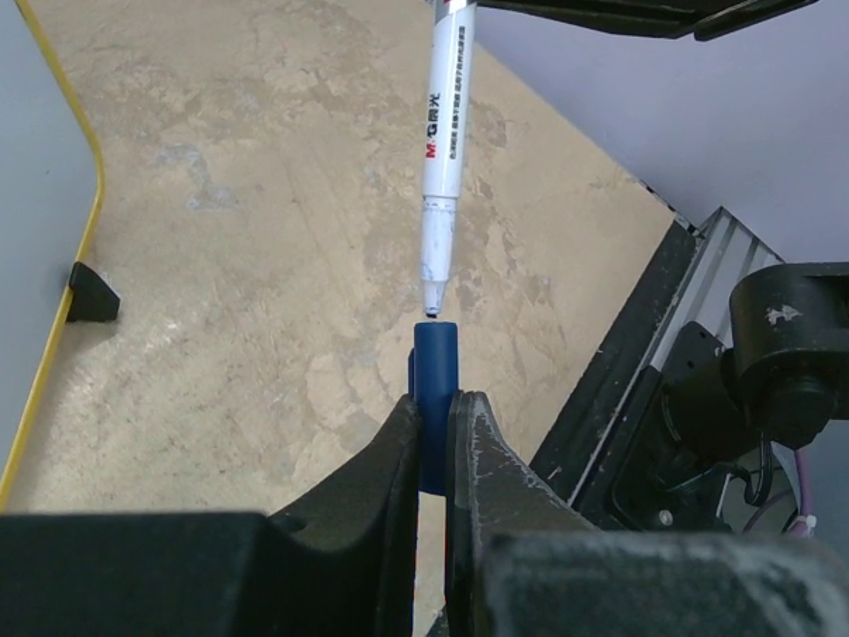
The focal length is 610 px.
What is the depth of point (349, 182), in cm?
41.9
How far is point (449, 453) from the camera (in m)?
0.120
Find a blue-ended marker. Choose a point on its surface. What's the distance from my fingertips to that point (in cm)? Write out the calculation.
Where the fingertips would meet: pixel (447, 403), depth ~ 14.8 cm
Blue-ended marker: pixel (434, 334), depth ~ 14.9 cm
Ahead = object depth - fingertip depth = 14.9 - 14.8 = 0.1 cm
Right of the fingertips ~ -0.3 cm
Down from the fingertips ~ -1.7 cm
Total distance = sqrt(ahead**2 + right**2 + down**2) = sqrt(0.1**2 + (-0.3)**2 + (-1.7)**2) = 1.7 cm
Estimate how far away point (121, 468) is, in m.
0.261
